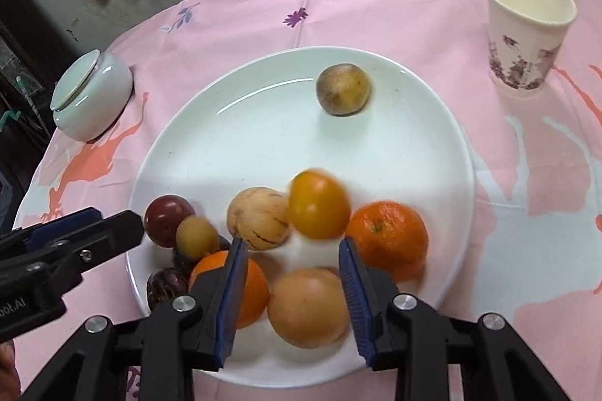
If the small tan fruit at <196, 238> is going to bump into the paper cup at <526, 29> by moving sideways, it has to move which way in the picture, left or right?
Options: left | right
right

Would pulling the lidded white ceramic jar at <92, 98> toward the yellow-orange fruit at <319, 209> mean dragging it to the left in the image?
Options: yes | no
no

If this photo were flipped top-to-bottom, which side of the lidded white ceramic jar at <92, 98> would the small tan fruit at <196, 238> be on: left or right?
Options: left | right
right

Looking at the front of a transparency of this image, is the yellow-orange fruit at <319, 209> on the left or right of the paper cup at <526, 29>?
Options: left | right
left

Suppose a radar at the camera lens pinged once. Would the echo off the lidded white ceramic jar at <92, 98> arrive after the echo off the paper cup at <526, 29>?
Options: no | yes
yes

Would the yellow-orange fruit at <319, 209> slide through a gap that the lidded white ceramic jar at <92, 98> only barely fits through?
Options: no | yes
yes

